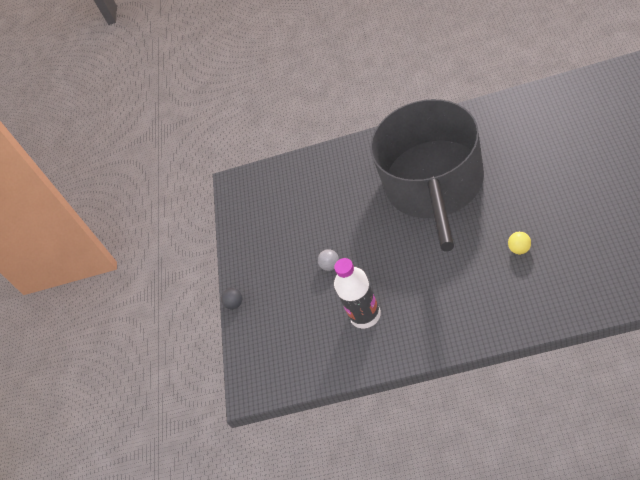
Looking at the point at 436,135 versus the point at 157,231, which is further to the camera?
the point at 157,231

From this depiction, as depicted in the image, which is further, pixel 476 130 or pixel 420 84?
pixel 420 84

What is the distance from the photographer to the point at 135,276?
2.859m

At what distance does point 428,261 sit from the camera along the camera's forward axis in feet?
4.878

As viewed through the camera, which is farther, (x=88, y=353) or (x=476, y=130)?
(x=88, y=353)

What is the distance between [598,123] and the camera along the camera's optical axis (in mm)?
1565

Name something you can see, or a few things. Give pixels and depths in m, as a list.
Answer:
- ball (327, 259): 1.505 m

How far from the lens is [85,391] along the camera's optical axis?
263.0cm

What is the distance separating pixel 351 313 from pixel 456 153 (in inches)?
16.48

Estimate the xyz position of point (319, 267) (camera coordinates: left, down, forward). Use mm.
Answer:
(1, 52, 1545)

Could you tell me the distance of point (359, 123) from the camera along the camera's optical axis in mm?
2997

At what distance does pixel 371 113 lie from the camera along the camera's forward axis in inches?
118.53

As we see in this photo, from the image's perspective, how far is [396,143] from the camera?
1.622 meters

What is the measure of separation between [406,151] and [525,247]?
352mm

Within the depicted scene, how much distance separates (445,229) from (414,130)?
34.1 centimetres

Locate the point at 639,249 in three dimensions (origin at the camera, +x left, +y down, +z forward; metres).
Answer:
(-0.540, 0.016, 1.385)

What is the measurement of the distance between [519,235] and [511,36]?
5.997 ft

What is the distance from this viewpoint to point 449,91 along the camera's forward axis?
296.8 centimetres
